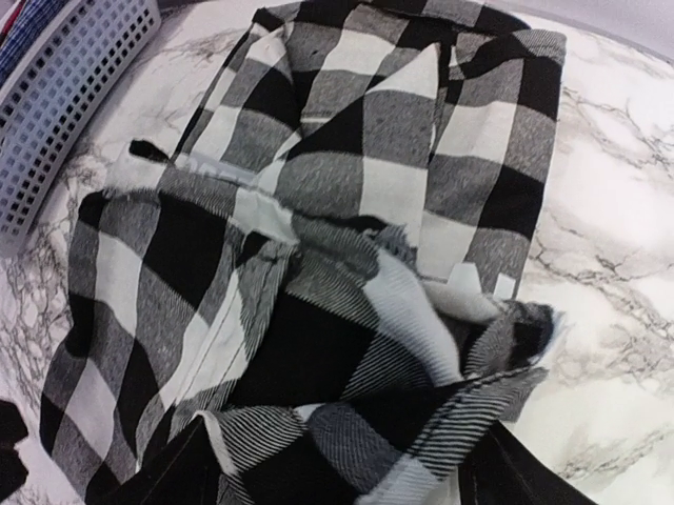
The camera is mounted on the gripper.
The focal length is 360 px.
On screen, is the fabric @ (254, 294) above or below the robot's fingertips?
above
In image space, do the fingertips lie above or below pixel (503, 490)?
above
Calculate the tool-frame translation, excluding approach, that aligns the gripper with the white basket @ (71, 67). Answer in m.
left: 0.206 and up: 0.125
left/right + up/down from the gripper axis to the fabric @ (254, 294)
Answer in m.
left: 0.025 and up: 0.023
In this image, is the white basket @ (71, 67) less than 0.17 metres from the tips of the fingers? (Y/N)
N
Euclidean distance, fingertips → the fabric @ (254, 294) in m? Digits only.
0.051
